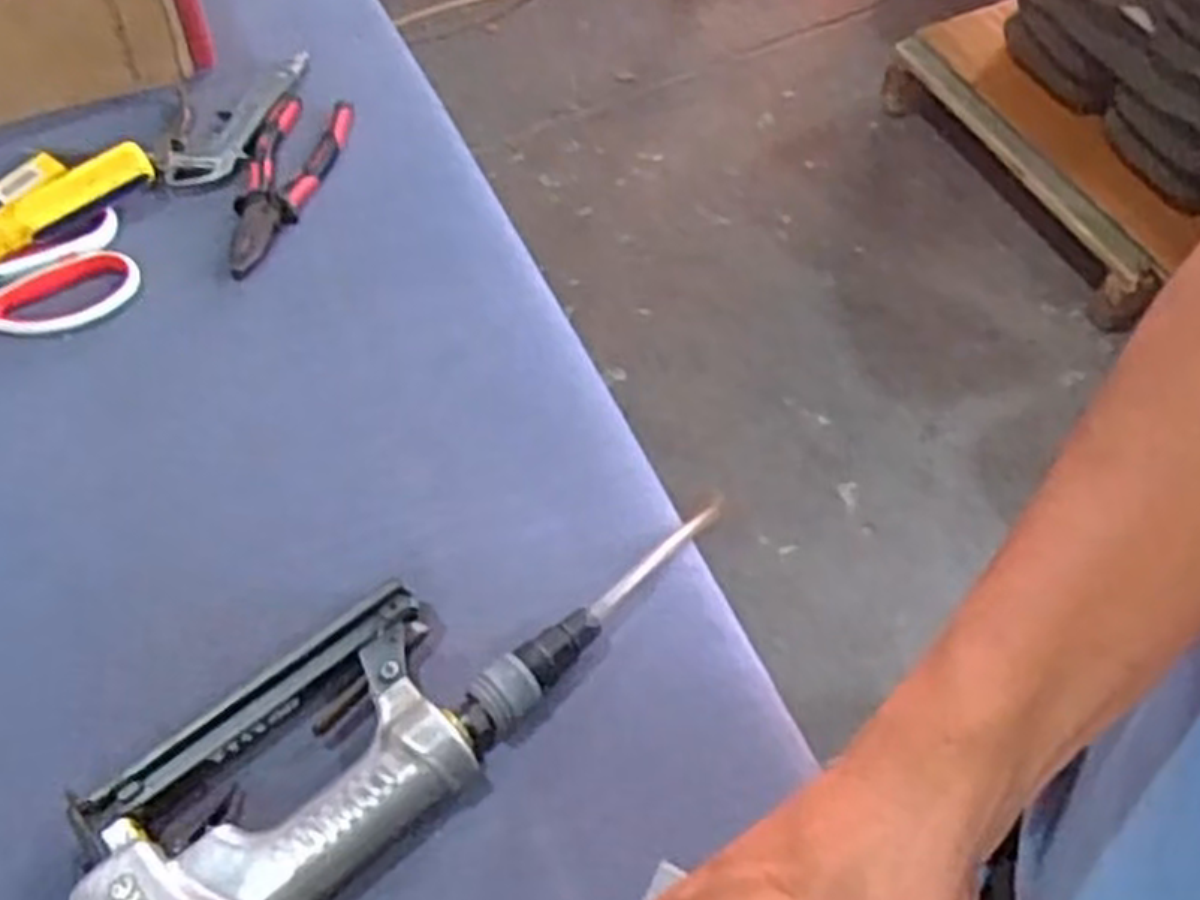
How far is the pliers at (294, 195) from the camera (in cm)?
73.2
